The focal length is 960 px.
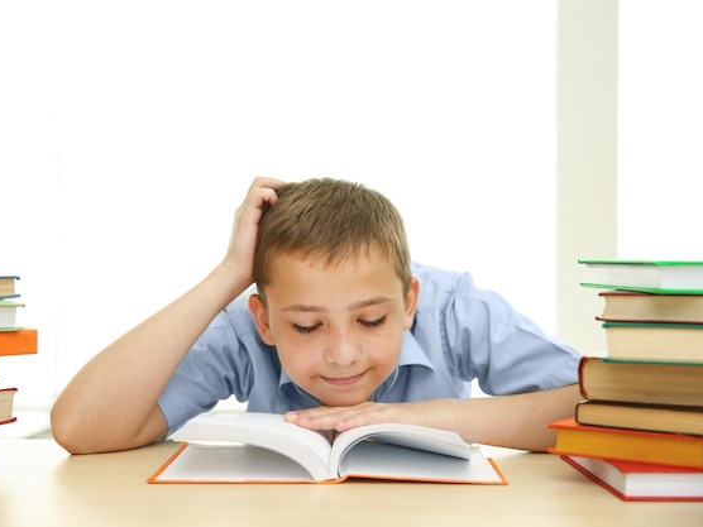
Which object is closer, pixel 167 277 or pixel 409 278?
pixel 409 278

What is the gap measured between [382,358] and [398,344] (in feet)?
0.13

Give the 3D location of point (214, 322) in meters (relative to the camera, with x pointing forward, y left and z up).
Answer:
(1.59, 0.23, -0.10)

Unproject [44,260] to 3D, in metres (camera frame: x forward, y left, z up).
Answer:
(3.79, 1.21, 0.01)

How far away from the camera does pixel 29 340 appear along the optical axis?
1.17m

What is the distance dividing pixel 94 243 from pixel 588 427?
2.97 metres

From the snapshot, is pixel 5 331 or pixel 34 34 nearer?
pixel 5 331

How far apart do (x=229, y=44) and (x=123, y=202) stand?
2.40 feet

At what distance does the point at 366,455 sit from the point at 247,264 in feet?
1.27

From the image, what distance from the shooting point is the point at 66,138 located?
373cm

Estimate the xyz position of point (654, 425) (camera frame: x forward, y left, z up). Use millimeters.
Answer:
(1012, -318, -170)

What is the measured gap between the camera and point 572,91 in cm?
349

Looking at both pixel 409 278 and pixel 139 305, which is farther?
pixel 139 305

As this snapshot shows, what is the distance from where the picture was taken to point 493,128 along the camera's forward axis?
141 inches

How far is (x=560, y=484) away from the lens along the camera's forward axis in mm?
1082

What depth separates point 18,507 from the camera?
0.99 meters

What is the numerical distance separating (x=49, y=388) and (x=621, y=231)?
2264mm

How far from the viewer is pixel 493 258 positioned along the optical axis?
3596 mm

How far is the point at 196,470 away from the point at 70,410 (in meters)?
0.30

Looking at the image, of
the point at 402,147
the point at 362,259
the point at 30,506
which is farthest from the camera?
the point at 402,147

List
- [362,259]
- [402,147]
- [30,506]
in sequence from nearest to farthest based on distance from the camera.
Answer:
[30,506]
[362,259]
[402,147]

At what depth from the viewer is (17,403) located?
3748mm

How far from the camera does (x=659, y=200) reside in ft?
11.1
